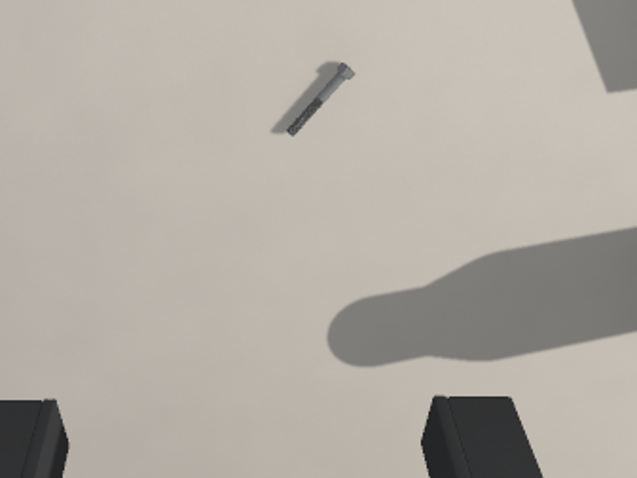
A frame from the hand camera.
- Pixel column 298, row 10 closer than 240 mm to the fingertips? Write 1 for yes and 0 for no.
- 1
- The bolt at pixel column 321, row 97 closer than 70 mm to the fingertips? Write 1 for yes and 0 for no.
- 0
